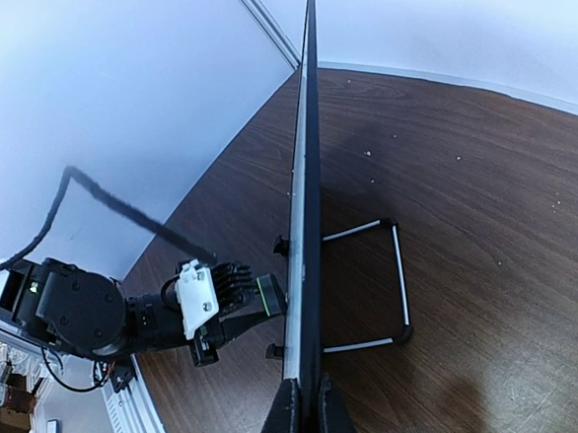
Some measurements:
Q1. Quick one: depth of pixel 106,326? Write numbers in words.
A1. twenty centimetres

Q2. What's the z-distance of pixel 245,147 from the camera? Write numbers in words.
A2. sixty-nine centimetres

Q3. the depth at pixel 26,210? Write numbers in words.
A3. fifty-six centimetres

